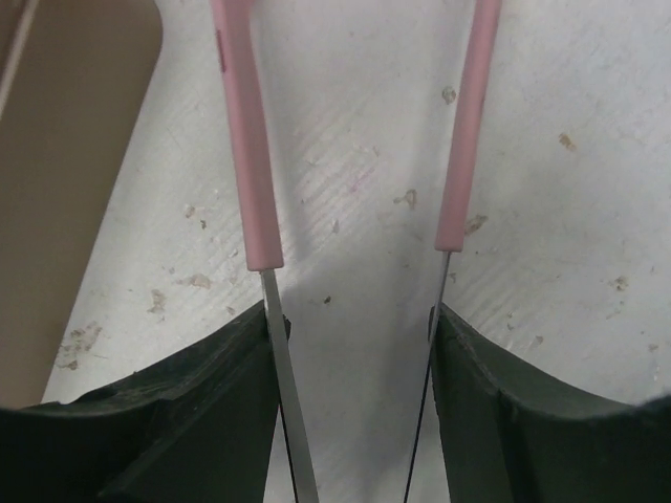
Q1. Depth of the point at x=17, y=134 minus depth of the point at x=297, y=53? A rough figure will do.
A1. Around -36 mm.

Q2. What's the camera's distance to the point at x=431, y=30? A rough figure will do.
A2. Around 150 mm.

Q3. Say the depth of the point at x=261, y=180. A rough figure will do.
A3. Around 153 mm.

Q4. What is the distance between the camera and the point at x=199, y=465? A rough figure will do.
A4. Around 81 mm.

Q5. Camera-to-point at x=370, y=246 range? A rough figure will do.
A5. Around 156 mm.

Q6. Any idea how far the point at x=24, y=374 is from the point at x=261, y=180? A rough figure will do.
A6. Around 102 mm.

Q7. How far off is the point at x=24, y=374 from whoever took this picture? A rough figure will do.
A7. Around 156 mm.

